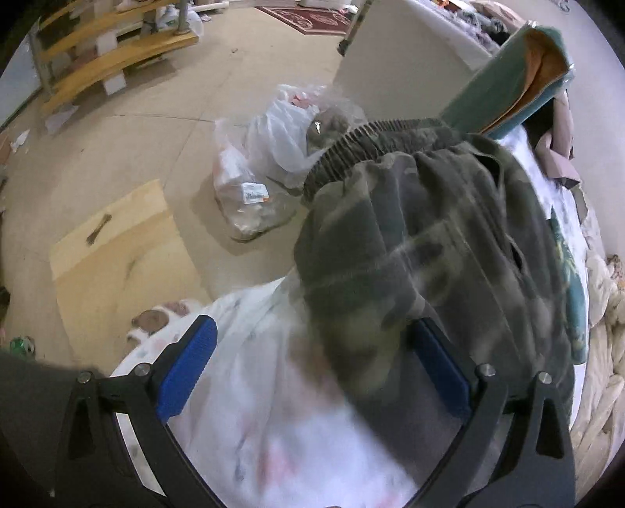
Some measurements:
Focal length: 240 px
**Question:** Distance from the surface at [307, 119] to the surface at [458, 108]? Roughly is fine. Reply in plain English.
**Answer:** Around 0.37 metres.

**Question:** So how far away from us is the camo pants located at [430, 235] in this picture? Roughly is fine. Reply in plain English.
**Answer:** I'd estimate 0.12 metres.

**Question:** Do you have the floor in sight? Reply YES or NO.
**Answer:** YES

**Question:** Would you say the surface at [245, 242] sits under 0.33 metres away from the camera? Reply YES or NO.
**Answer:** NO

